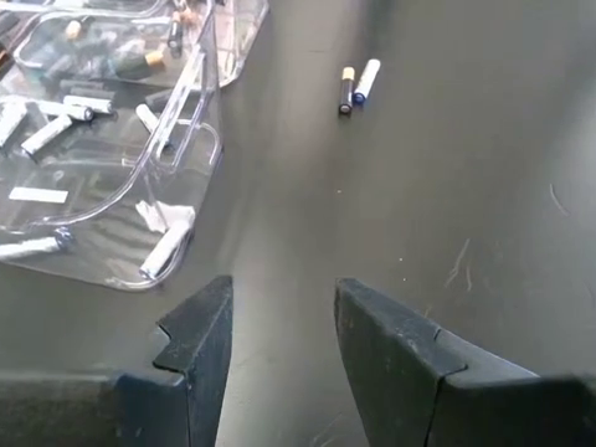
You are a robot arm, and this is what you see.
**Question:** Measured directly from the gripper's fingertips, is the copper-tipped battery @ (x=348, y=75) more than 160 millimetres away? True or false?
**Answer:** true

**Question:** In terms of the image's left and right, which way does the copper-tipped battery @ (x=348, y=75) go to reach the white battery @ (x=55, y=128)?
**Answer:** left

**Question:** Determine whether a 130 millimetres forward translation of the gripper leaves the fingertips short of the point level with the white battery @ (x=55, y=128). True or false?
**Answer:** true

